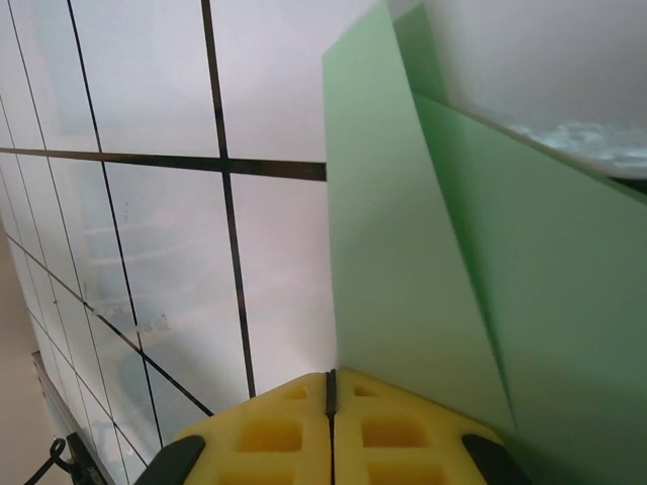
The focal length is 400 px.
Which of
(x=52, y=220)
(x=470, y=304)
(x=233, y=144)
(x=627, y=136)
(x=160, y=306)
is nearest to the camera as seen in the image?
(x=627, y=136)

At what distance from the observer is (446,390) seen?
0.244 feet

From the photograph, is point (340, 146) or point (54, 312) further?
point (54, 312)

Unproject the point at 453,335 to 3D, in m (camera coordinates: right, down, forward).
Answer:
(0.023, 0.016, 0.071)

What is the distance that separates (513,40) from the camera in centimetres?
5.3

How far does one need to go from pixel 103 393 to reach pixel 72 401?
188 mm

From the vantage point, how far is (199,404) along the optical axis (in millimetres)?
167

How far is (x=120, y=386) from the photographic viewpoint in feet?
0.843

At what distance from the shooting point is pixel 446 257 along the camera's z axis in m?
0.068

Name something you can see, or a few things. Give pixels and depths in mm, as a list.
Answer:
- paper plane [404,254]: 74 mm

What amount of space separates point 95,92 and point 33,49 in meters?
0.086

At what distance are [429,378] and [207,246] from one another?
8.0cm

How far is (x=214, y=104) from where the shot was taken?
0.343 feet

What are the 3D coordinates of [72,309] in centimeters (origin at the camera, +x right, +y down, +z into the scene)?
(-19.4, 4.9, 30.7)

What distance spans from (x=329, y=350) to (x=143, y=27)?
11.1cm

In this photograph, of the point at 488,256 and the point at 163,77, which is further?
the point at 163,77

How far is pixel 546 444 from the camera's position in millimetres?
64

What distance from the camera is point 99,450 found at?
389mm
